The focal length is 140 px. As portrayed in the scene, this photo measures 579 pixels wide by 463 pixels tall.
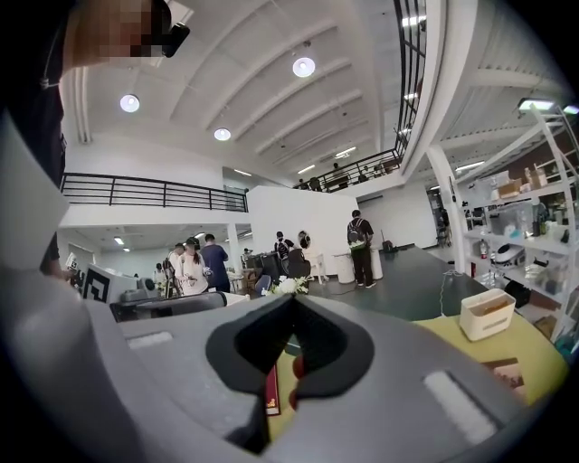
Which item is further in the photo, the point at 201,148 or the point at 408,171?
the point at 201,148

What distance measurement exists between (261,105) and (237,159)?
98.60 inches

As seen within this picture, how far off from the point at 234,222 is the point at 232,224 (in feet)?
0.44

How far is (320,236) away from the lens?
12.589 ft

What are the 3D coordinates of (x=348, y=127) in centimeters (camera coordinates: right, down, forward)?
(273.2, -490.1, 559.3)

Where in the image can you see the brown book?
[507, 373]

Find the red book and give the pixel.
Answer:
(272, 388)

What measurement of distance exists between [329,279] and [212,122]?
274.49 inches

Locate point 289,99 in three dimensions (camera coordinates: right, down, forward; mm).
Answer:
(-120, -4724, 3974)

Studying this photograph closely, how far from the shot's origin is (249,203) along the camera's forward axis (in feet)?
17.23

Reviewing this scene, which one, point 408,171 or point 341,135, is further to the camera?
point 341,135

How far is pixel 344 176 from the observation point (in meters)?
5.07

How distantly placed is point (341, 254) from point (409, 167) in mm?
3108

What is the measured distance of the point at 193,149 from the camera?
398.6 cm

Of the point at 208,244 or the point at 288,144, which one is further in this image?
the point at 288,144

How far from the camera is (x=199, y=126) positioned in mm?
4013

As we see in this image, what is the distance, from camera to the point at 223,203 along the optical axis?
15.682 feet

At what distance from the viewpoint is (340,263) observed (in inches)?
121.81

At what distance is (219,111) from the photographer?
3.67m
